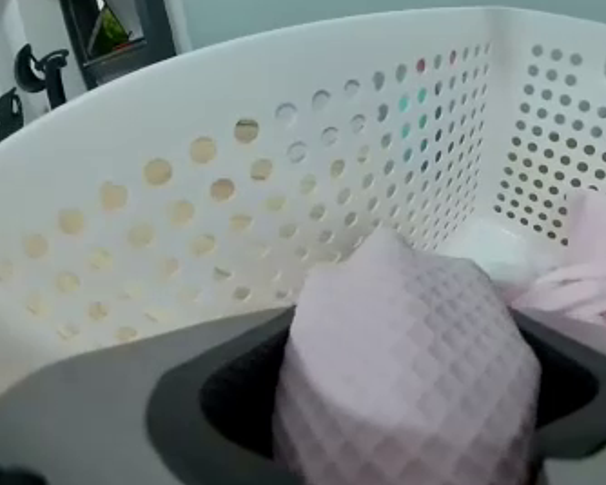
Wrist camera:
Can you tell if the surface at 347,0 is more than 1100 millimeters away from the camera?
No.
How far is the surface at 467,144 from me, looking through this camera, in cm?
~16.7 centimeters.
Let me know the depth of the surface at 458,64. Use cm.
~12.0 centimeters.
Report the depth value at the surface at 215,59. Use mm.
~70 millimeters.
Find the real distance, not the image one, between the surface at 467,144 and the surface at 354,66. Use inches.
~5.0 inches.
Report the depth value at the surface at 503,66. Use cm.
~13.4 centimeters.
